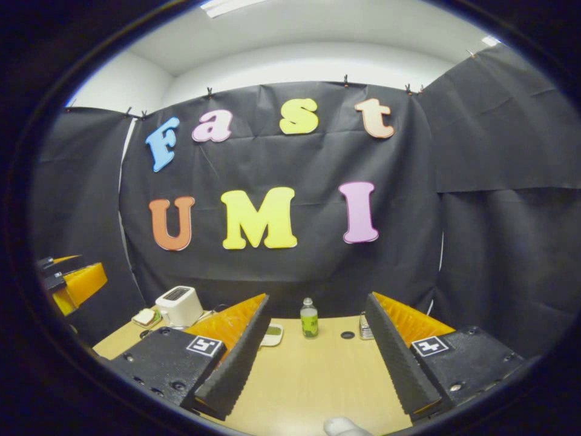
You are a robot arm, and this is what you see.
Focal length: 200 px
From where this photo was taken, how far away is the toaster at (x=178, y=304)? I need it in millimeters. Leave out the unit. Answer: 629
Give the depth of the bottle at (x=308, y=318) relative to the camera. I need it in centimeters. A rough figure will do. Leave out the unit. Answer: 59
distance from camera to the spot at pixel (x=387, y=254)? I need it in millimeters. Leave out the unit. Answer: 831
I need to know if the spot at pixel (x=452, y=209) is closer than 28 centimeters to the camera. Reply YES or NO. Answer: NO
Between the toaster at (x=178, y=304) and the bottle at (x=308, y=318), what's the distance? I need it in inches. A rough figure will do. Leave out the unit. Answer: 21
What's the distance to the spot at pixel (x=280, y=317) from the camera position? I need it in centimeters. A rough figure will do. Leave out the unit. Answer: 87
